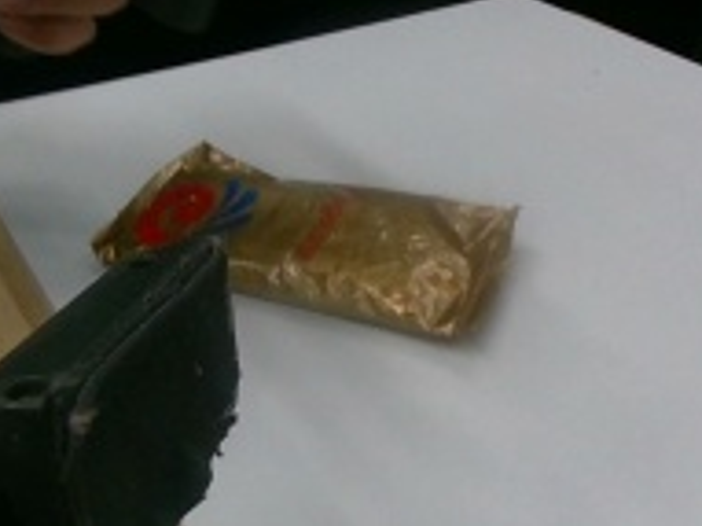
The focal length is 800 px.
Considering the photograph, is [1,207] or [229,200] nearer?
[229,200]

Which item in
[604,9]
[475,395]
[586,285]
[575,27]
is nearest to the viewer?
[475,395]

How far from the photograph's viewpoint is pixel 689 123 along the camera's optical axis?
20.74 inches

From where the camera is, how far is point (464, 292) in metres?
0.356

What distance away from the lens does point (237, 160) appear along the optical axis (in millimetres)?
466

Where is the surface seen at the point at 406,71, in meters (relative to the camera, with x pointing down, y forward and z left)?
(-0.146, 0.606, -0.043)

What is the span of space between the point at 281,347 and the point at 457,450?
9.7cm

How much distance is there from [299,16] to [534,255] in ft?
2.899

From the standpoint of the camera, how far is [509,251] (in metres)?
0.380

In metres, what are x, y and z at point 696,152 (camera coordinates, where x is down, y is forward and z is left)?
(-0.072, 0.491, -0.224)

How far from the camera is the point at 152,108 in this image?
56.5 centimetres

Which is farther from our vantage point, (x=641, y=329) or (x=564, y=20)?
(x=564, y=20)

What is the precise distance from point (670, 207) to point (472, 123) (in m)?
0.152

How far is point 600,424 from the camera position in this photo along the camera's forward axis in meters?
0.313

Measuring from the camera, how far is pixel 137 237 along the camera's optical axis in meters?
0.411

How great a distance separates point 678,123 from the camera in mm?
527

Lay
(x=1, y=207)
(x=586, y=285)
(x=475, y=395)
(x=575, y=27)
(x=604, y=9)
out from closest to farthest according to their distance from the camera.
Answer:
1. (x=475, y=395)
2. (x=586, y=285)
3. (x=1, y=207)
4. (x=575, y=27)
5. (x=604, y=9)

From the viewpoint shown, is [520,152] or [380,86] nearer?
[520,152]

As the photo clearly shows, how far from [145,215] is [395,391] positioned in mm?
164

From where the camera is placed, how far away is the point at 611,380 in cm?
33.3

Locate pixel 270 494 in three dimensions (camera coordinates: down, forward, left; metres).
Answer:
(0.084, 0.299, 0.028)

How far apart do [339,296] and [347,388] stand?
0.046 meters

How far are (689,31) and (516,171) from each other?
52.83 inches
